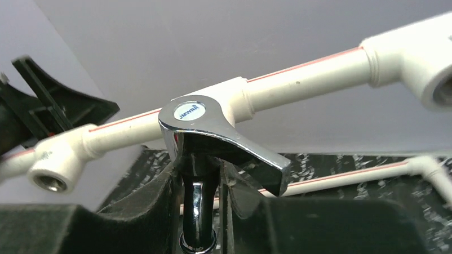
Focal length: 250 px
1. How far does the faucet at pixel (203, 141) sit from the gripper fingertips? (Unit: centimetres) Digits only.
5.0
